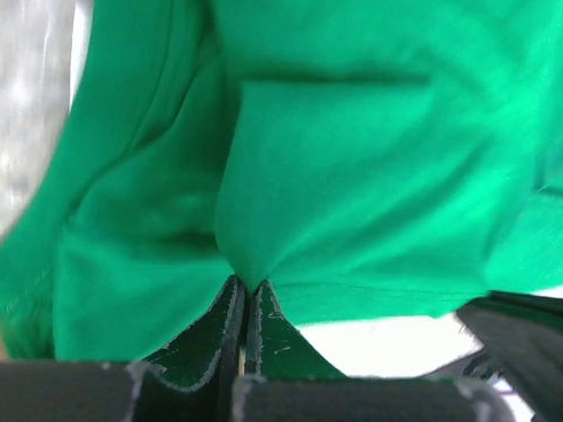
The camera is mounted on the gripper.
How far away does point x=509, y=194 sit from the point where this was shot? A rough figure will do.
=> 28 cm
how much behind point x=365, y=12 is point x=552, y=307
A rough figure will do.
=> 4 cm
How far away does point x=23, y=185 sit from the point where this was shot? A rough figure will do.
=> 14 cm
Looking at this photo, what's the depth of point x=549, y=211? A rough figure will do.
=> 33 cm
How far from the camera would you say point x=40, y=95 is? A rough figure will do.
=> 12 cm
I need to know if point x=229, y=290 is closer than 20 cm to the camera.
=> yep
